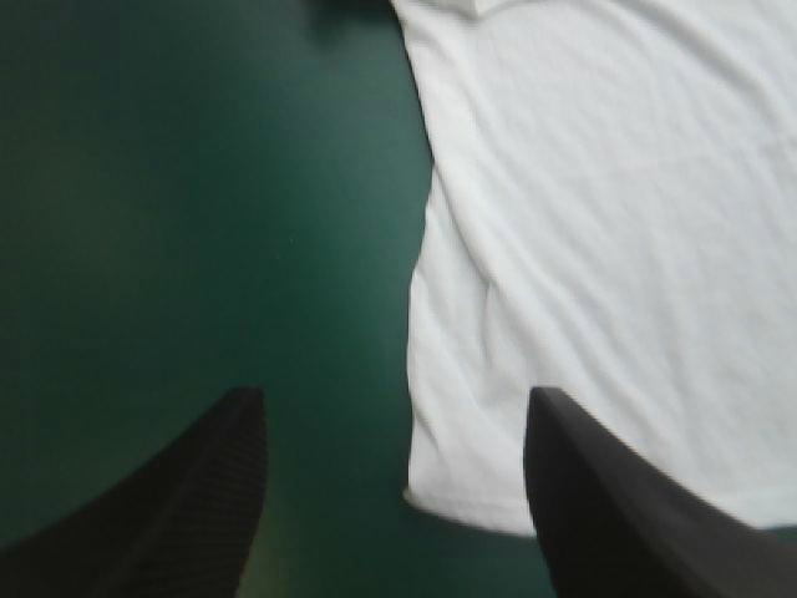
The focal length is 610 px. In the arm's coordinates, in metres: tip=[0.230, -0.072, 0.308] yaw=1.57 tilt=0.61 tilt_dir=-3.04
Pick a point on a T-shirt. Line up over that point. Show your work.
T-shirt: at (607, 258)
Where the gripper would land: (430, 421)
Error right in the picture: about 0.107 m
Error up in the picture: about 0.089 m
Picture right, in the arm's axes = (cos(yaw), sin(yaw)) = (cos(1.57), sin(1.57)) = (0.001, 1.000)
Picture up, in the arm's axes = (-sin(yaw), cos(yaw)) = (-1.000, 0.001)
Move = error right * picture right + error up * picture up = 0.107 * (0.001, 1.000) + 0.089 * (-1.000, 0.001) = (-0.089, 0.107) m
New position = tip + move = (0.230, -0.072) + (-0.089, 0.107) = (0.141, 0.035) m
Length of the move = sqrt((-0.089)^2 + 0.107^2) = 0.139 m
Lined up before moving (within 0.02 m)? 0.139 >= 0.02, so no
